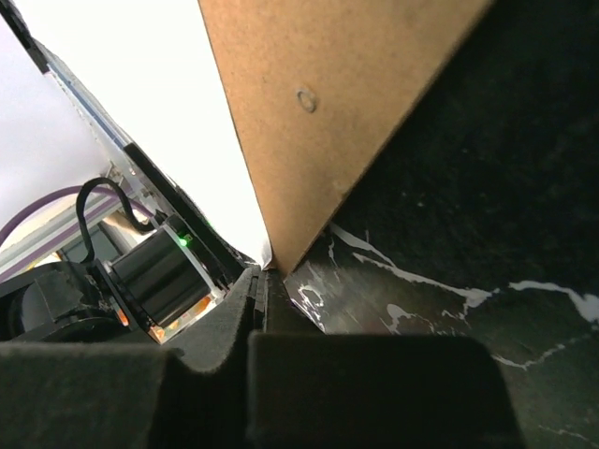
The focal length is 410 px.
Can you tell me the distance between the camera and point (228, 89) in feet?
0.269

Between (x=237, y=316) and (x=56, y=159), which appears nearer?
(x=237, y=316)

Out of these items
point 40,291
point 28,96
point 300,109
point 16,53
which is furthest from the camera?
point 28,96

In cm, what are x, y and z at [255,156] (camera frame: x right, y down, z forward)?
(-1.0, -1.6, 9.4)

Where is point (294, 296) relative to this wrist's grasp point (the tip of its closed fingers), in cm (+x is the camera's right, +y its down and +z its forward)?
(1.3, 1.2, 2.7)

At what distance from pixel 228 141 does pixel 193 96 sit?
1.5cm

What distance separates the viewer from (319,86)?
0.057 m

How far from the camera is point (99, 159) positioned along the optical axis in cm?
59.5

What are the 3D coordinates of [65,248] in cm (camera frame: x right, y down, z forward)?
(-35.1, 3.6, 58.9)

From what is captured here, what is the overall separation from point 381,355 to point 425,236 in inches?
1.53

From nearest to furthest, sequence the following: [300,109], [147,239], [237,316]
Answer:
[300,109]
[237,316]
[147,239]

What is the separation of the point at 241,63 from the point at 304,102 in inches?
0.64

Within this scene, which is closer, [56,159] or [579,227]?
[579,227]

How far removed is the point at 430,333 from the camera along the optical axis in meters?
0.091

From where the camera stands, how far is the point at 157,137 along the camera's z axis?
0.168m

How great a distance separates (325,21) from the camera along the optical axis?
0.157 feet

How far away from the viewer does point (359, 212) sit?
8.1 cm

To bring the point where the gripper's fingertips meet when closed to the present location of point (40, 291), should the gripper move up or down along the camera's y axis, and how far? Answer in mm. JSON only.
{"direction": "down", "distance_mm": 23}

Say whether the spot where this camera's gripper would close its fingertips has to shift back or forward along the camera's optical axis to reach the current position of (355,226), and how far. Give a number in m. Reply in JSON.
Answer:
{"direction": "back", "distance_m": 0.062}

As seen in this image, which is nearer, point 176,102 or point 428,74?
point 428,74

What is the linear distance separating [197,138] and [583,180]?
0.106 m

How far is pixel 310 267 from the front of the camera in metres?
0.131

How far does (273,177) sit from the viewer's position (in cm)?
9.4

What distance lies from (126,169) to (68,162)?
157mm

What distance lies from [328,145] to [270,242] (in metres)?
0.072

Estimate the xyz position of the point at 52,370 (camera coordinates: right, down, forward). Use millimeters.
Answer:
(-19, 11, 30)

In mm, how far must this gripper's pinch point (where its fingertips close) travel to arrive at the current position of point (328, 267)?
40
